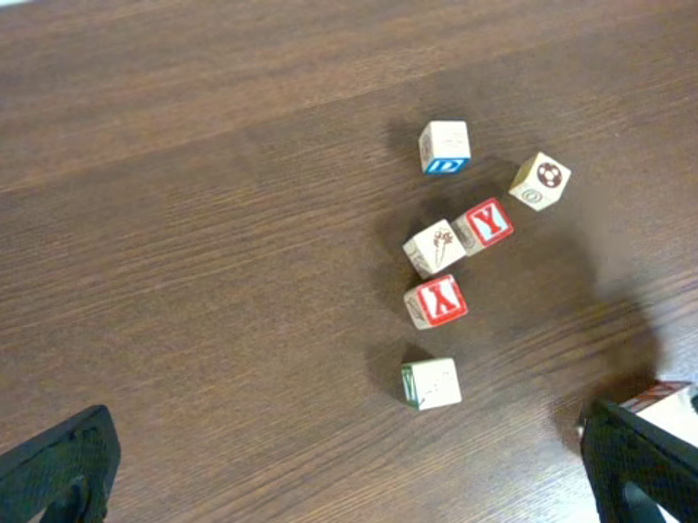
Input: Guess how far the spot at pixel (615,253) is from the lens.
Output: 40.2 cm
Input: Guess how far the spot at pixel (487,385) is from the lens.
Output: 35.7 cm
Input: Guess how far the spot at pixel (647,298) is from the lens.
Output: 39.6 cm
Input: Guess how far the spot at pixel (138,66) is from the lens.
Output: 37.3 cm
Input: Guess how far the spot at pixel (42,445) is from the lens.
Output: 7.4 cm
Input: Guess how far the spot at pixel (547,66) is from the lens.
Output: 43.7 cm
